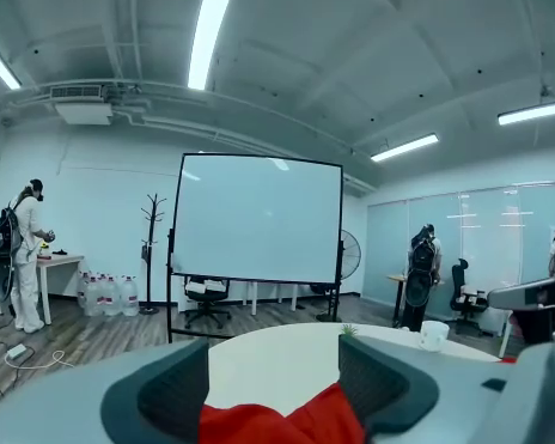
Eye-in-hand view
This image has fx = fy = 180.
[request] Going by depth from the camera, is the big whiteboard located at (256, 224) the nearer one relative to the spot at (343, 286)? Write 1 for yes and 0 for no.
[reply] 1
